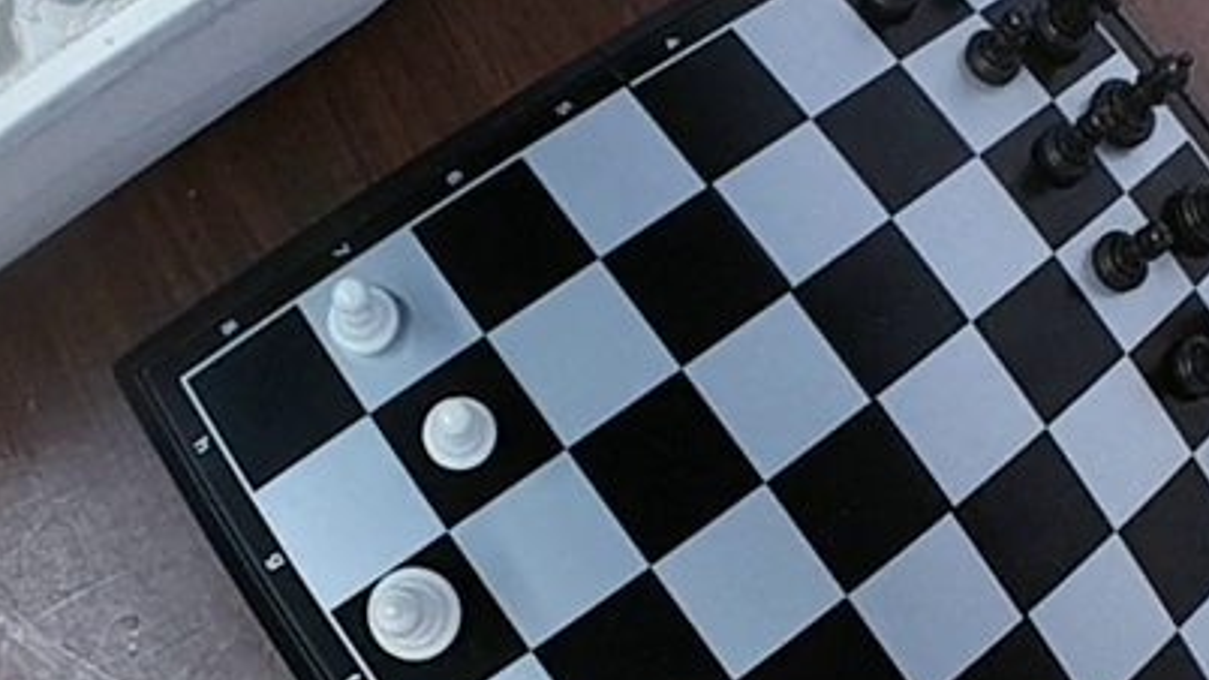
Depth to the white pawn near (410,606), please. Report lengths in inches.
8.3in
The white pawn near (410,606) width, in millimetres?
19mm
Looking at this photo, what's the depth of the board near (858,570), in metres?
0.219m
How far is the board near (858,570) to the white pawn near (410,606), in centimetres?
9.8cm
